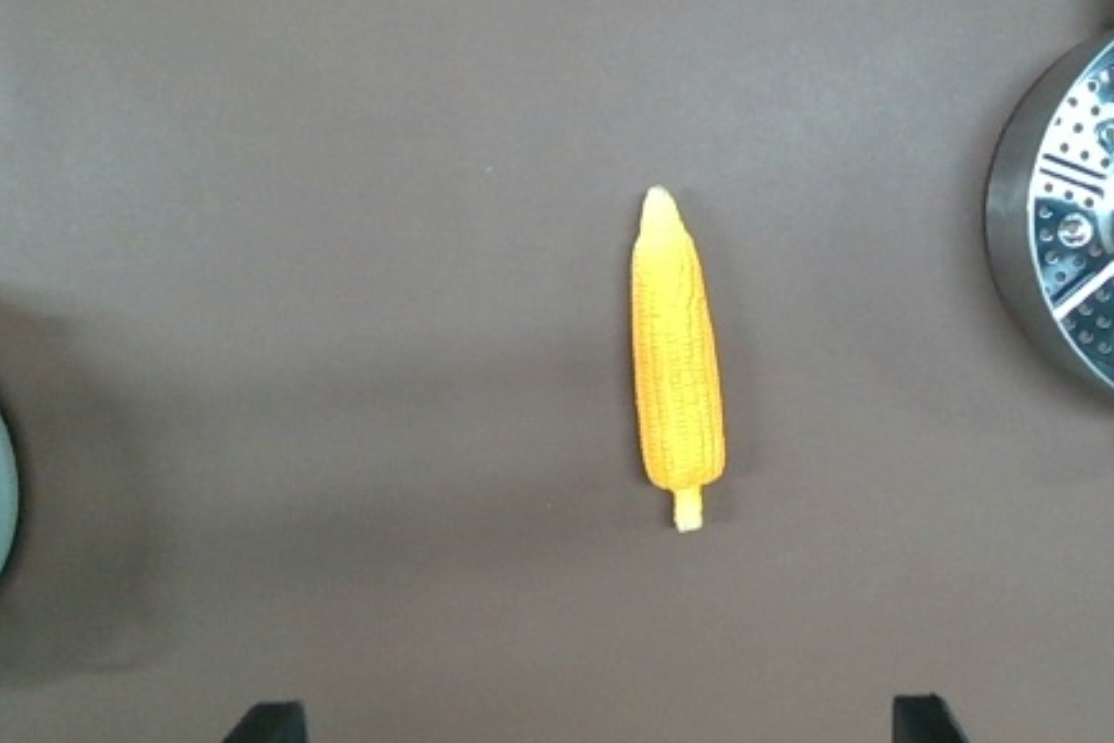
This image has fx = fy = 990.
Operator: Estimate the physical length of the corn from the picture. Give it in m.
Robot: about 0.208 m
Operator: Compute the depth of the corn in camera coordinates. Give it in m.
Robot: about 0.577 m
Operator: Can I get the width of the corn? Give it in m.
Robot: about 0.047 m
